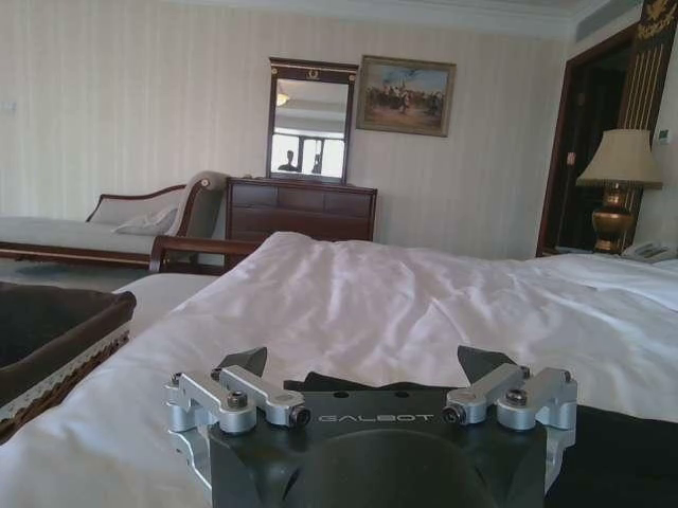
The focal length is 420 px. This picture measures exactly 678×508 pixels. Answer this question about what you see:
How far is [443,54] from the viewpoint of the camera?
3534mm

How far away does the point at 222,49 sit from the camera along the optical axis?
3.47 m

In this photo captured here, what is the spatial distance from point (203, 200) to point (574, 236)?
307.5 cm

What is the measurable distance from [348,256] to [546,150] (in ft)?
10.08

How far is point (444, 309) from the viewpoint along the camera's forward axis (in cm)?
81.9

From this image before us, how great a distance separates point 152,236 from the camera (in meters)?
3.02

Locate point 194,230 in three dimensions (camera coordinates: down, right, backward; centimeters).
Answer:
(-22.0, -109.7, -314.0)

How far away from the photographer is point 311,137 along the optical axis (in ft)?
11.76

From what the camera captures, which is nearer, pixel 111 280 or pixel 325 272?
pixel 325 272

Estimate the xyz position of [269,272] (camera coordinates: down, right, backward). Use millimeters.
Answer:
(31, -168, -993)

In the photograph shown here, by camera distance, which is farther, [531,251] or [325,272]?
[531,251]

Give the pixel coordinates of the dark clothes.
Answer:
(625, 455)

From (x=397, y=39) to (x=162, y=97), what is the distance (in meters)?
2.04

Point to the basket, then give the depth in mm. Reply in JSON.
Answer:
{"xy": [65, 356], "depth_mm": 429}

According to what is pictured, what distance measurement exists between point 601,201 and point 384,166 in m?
1.84

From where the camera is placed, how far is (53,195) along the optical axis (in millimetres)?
3583

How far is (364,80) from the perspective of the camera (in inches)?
139.33

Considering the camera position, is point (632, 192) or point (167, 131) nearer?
point (632, 192)

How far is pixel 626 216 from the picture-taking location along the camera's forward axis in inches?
95.74
